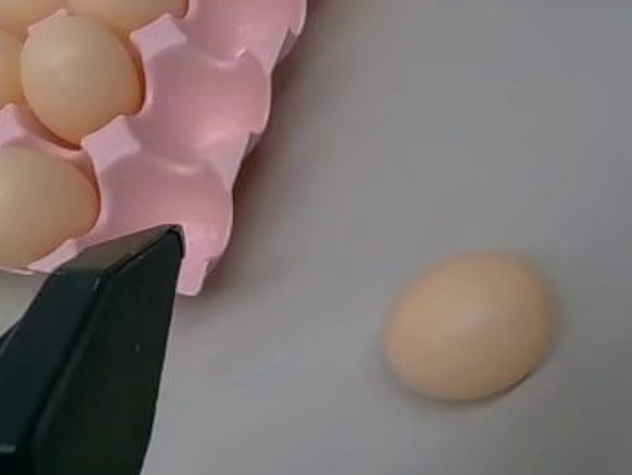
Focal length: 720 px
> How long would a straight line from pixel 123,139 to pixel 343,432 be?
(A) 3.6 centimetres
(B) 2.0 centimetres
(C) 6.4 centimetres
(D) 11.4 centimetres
D
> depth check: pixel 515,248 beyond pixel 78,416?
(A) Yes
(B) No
A
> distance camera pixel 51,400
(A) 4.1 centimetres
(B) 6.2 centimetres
B
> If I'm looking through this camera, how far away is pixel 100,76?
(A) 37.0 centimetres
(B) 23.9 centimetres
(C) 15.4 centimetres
B
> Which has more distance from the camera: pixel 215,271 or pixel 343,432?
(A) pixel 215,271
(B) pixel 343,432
A
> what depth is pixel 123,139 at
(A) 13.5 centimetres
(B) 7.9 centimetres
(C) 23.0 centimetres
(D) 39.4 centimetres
C
